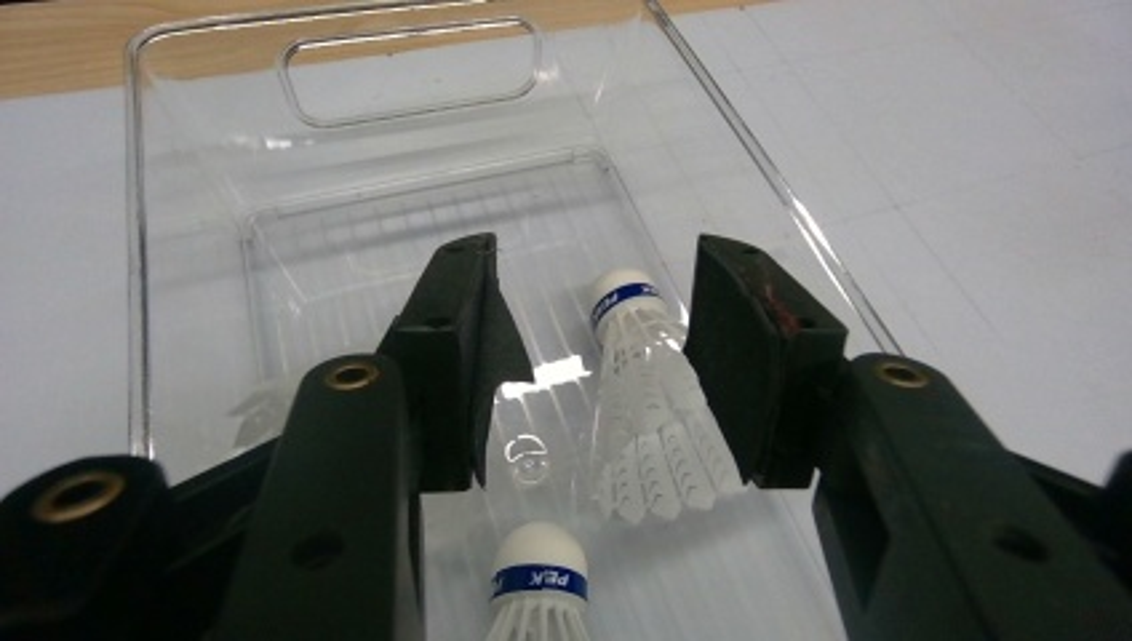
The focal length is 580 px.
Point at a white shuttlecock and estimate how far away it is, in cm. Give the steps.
Location: (540, 583)
Endpoints: (495, 580), (586, 580)
Apparent span = 586 - 495 = 91 px
Physical span: about 2.3 cm
Distance = focal length * physical span / apparent span = 580 * 2.3 / 91 = 14.7 cm
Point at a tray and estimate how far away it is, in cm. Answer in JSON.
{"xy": [359, 132], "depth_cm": 25.2}
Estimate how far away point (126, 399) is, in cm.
18.5
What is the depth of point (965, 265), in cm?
25.3
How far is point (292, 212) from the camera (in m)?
0.23
